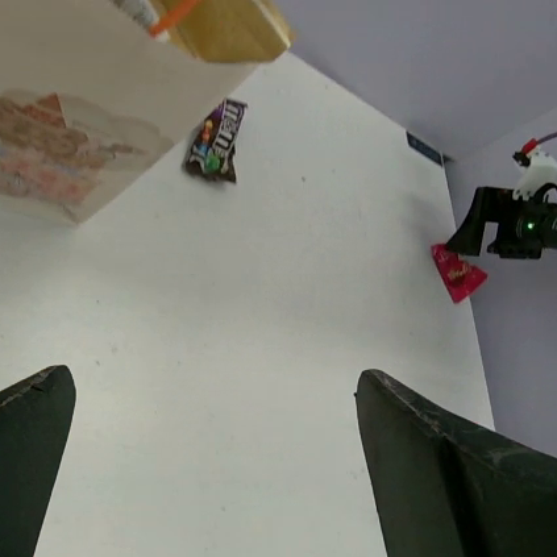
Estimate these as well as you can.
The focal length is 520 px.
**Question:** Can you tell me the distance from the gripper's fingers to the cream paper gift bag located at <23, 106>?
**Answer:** 23.0 cm

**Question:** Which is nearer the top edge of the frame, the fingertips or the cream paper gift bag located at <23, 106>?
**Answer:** the cream paper gift bag located at <23, 106>

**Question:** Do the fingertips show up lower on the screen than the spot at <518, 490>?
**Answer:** no

